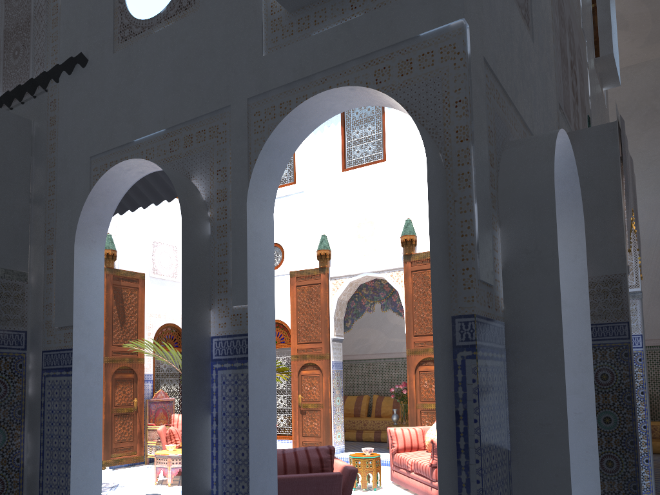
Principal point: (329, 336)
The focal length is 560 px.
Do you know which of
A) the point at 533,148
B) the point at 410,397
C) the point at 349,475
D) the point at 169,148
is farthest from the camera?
the point at 410,397

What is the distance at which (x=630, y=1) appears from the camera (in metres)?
6.43

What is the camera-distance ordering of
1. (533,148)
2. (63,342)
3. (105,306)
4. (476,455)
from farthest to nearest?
(105,306) → (63,342) → (533,148) → (476,455)

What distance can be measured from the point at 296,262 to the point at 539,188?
6012 millimetres

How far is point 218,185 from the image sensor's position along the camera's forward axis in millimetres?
2189

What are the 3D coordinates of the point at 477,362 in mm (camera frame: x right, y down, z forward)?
(422, 74, 1609)

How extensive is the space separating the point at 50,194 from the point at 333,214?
4934mm

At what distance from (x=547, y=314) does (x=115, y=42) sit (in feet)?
7.39

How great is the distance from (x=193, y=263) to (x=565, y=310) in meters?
1.54

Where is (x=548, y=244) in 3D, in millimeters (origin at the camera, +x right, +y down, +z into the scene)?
(701, -296, 1815)

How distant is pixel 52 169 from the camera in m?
2.80

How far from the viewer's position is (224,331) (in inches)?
83.7

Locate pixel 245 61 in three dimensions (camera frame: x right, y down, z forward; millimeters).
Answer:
(-319, -1043, 2140)

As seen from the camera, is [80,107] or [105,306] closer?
[80,107]

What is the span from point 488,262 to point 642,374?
2749mm

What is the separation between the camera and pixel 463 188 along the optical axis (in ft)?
5.44

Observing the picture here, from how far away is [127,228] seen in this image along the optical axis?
7.50 metres

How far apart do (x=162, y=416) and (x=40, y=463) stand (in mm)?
5081

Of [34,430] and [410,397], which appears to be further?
[410,397]

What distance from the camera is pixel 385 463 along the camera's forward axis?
6813 millimetres

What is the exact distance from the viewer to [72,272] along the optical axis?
2.65m

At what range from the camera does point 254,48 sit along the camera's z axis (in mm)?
2121

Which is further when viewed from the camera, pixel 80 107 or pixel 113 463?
pixel 113 463
